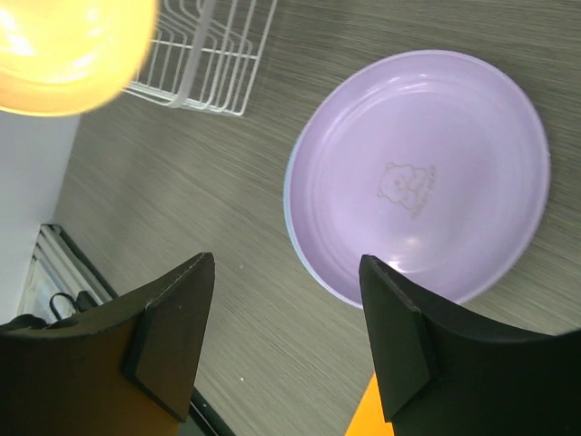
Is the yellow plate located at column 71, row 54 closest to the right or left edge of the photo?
Left.
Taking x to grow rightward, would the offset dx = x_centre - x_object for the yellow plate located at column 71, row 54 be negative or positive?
Positive.
